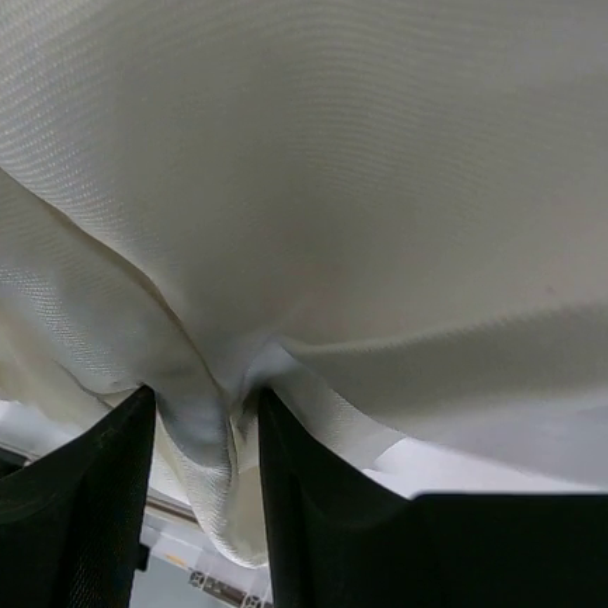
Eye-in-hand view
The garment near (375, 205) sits 7.5 cm from the gripper's fingertips.
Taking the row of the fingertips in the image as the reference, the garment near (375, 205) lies above it.
